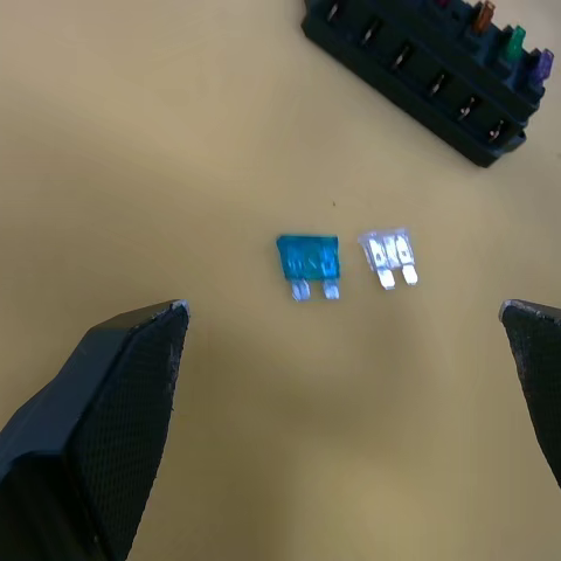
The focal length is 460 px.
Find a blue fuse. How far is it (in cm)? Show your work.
Position in the image: (307, 256)
Edges: (307, 236), (310, 297)
Size in pixels = sqrt((310 - 307)**2 + (297 - 236)**2) = 61 px
Actual size ~ 1.8 cm
Distance = focal length * actual size / size in pixels = 460 * 1.8 / 61 = 13.6 cm
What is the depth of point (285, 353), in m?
0.12
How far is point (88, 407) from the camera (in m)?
0.06
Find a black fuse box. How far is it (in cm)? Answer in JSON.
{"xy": [458, 73], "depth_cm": 18.4}
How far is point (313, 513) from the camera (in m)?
0.10
